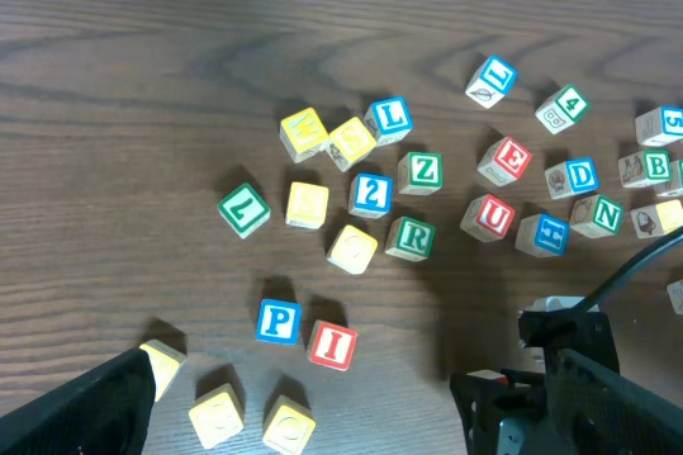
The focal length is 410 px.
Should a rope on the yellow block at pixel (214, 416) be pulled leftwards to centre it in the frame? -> No.
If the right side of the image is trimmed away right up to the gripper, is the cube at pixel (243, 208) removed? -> No.
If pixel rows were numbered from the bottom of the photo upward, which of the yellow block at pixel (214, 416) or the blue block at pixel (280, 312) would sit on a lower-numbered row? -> The yellow block.
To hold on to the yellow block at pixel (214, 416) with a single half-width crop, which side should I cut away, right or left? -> Right.
